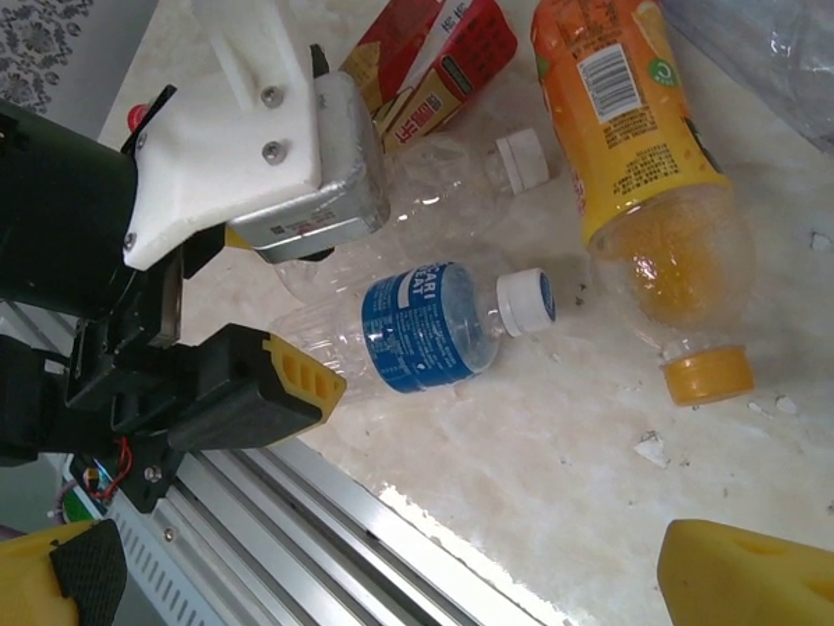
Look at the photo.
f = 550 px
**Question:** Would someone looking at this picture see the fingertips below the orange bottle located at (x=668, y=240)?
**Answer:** Yes.

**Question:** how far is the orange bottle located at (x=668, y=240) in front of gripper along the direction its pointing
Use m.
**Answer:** 0.143 meters.

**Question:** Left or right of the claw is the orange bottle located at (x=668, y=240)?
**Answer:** Right.

